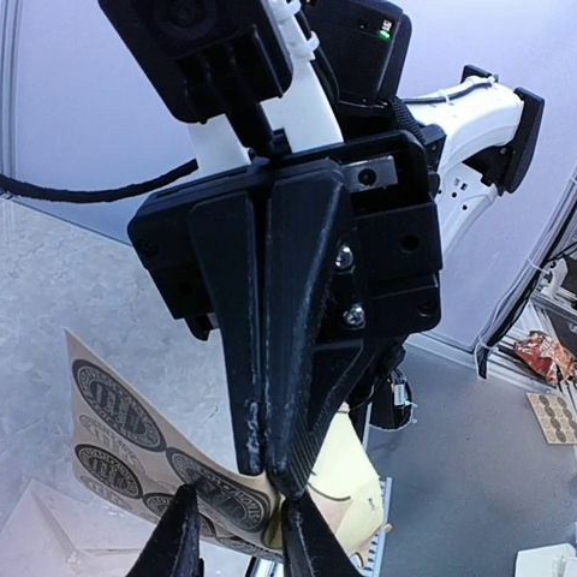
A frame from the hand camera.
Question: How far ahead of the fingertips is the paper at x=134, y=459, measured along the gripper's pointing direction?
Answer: about 9 millimeters

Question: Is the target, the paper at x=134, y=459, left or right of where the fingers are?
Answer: left

